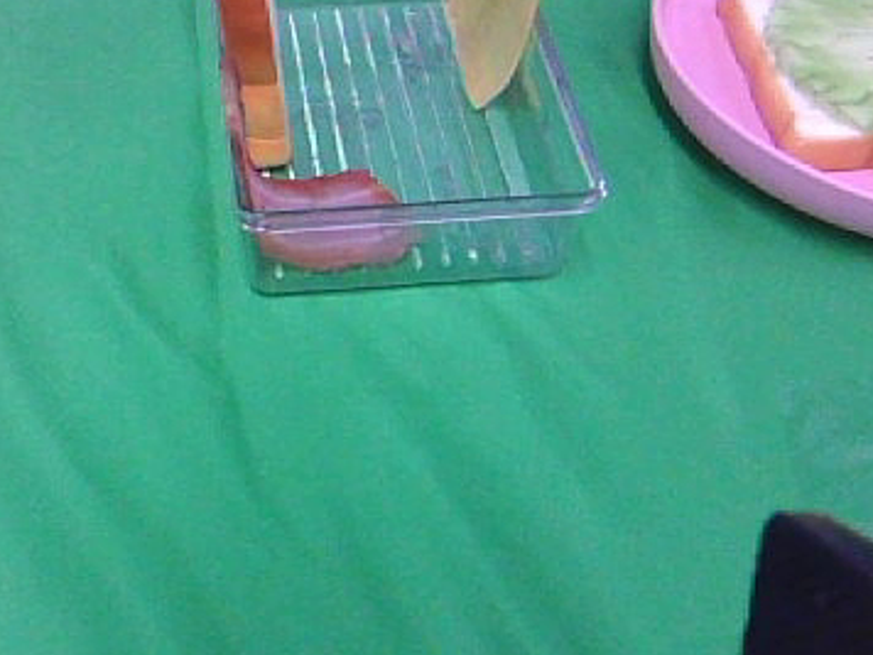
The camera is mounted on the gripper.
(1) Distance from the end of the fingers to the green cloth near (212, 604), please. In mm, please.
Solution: About 268 millimeters
